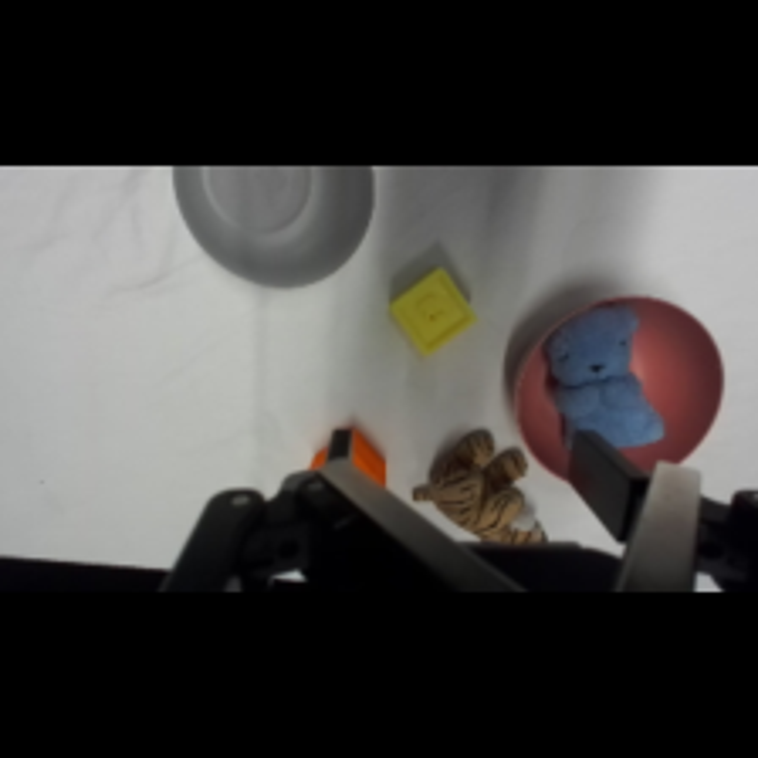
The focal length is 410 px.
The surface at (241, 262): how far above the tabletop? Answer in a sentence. The surface at (241, 262) is 1.5 inches above the tabletop.
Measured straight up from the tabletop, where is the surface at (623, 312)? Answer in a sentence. The surface at (623, 312) is 1.7 inches above the tabletop.
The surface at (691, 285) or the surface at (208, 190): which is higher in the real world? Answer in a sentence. The one that's higher is the surface at (208, 190).
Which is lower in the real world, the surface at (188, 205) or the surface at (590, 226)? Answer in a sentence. The one that's lower is the surface at (590, 226).
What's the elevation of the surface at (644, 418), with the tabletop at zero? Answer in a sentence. The surface at (644, 418) is 2.3 inches above the tabletop.
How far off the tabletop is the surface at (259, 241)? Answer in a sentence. Relative to the tabletop, the height of the surface at (259, 241) is 2.0 inches.
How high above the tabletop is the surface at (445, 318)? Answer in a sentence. Measured up from the tabletop, the surface at (445, 318) is at 1.8 inches.
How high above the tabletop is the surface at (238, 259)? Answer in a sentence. Relative to the tabletop, the height of the surface at (238, 259) is 1.5 inches.
